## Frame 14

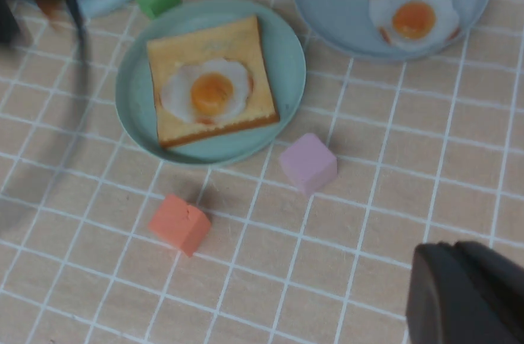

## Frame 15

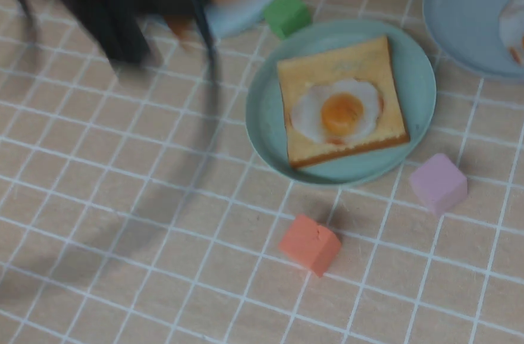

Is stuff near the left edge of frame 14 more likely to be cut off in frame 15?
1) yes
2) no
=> 2
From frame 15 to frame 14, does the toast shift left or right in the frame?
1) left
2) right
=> 1
